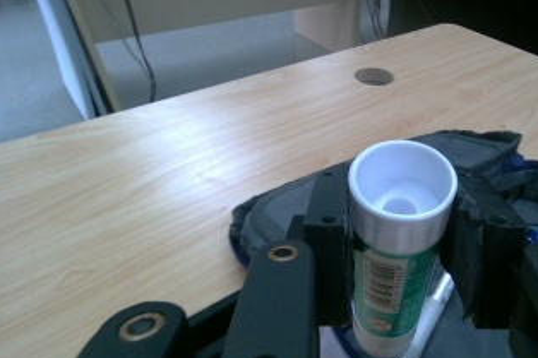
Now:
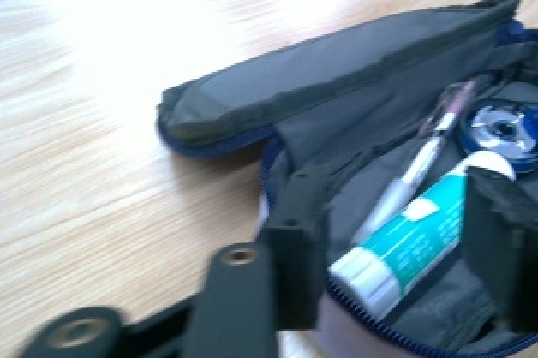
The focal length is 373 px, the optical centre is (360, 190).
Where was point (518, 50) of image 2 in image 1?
[520, 176]
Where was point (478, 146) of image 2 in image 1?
hidden
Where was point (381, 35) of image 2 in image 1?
hidden
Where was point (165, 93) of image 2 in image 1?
[234, 211]
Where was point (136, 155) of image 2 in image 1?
[210, 267]
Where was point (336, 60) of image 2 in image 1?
hidden
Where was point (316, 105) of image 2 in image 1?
hidden
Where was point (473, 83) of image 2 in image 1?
hidden
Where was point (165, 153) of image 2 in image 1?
[235, 266]
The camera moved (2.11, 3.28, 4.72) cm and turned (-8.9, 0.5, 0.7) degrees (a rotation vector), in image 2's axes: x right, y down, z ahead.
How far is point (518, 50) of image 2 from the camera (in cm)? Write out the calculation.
Same point in image 1: (520, 176)
Lens distortion: small
Without the rotation = (520, 176) rotated by (8.9, -0.5, -0.7) degrees = (519, 115)
Disparity in y = 115 − 50 = 65 px
Pixels from centre = 115 − 190 = -75 px
Depth = (focal length × move down − pixels from centre × move ahead) / disparity = (373 × 3.28 − (-75) × 4.72) / 65 = (1223.44 − (-354)) / 65 = 1577.44 / 65 = 24.3 cm
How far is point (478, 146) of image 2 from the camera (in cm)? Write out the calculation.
Same point in image 1: hidden, so can't triangulate
Depth ≈ 19.2 cm
